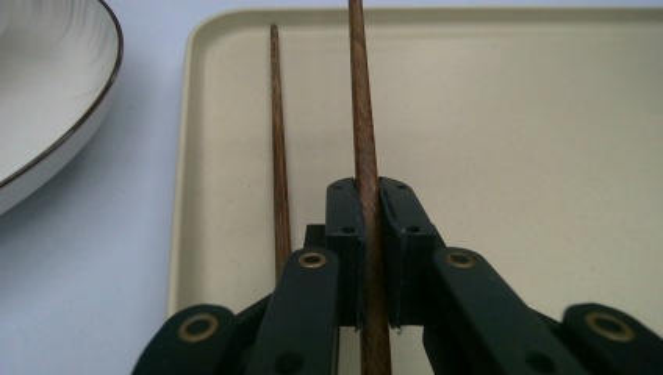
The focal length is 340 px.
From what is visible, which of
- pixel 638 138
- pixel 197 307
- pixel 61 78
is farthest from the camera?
pixel 638 138

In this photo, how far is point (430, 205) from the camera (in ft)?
0.47

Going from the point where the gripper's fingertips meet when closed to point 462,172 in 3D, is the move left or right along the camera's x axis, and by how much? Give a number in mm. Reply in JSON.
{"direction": "right", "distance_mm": 50}

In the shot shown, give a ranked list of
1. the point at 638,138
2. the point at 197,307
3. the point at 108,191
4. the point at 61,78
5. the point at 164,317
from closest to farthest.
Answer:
the point at 197,307, the point at 164,317, the point at 108,191, the point at 61,78, the point at 638,138

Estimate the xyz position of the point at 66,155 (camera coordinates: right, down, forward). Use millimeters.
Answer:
(-88, -11, 112)

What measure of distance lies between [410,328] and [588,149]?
145 millimetres

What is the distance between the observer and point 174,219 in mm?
115

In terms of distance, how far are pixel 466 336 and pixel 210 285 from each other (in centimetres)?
8.6

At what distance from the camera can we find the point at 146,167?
0.14 meters

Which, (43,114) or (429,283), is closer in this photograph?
(429,283)

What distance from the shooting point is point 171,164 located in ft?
0.47

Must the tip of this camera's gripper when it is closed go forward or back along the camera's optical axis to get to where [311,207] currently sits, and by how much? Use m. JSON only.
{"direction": "forward", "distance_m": 0.022}

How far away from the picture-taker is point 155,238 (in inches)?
4.88

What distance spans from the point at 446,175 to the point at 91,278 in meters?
0.14

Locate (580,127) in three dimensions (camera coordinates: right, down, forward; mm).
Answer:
(135, -33, 183)

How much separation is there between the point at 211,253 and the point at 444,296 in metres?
0.09

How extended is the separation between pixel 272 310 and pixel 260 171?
0.09 metres

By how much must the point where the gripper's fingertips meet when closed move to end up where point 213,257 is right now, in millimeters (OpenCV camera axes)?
(-51, 17, 6)

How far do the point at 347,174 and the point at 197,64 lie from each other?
0.10m

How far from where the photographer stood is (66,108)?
14.6 centimetres

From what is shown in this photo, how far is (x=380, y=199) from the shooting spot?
9.1 cm

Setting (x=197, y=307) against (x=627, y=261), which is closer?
(x=197, y=307)

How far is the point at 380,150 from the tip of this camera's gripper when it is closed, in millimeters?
53

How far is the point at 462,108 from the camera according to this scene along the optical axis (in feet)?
0.59

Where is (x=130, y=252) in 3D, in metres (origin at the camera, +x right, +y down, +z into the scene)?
(-0.072, 0.023, 0.120)

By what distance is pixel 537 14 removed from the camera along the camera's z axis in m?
0.24

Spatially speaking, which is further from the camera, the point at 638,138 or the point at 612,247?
the point at 638,138
